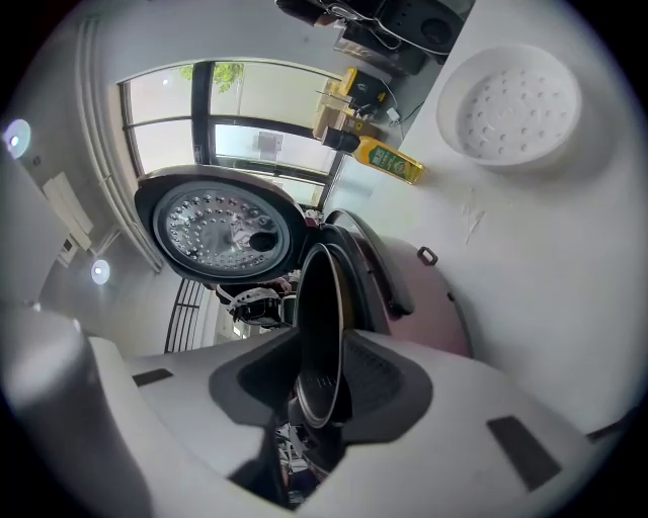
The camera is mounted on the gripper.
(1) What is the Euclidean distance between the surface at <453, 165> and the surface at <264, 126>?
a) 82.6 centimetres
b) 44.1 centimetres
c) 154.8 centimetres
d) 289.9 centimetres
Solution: d
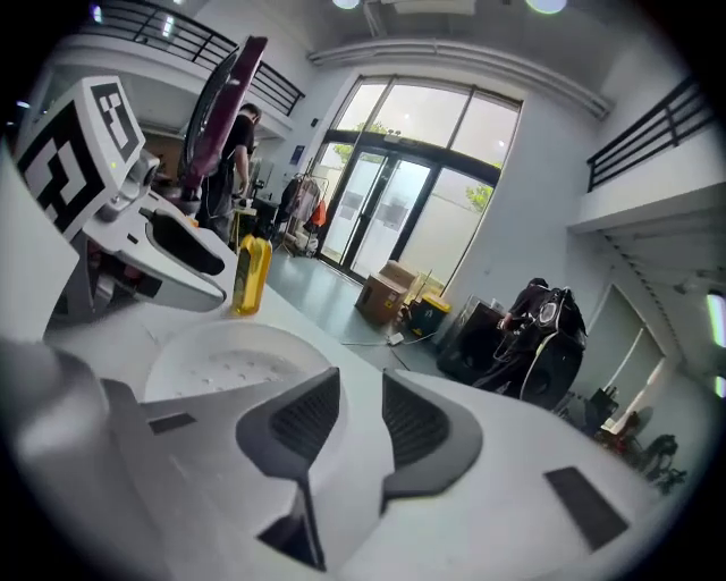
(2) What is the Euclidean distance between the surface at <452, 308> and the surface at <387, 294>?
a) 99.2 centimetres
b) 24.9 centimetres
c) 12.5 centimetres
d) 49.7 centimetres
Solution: a
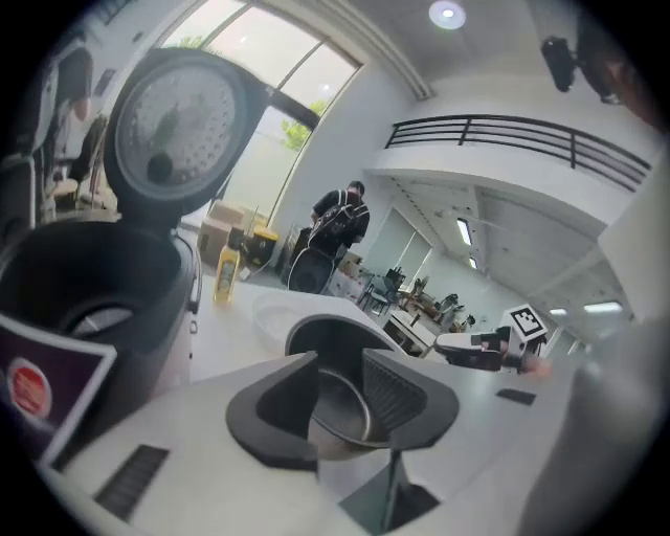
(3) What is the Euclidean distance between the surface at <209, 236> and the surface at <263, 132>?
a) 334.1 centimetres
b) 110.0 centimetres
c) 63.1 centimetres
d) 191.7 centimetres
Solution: d
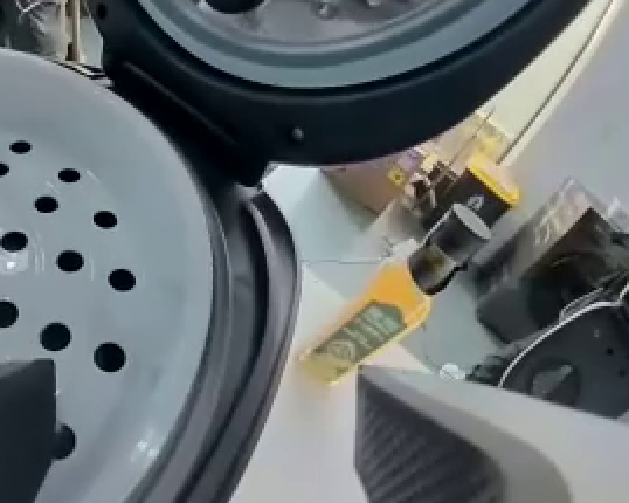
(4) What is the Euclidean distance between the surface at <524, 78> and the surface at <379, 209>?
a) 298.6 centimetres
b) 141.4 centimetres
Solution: b
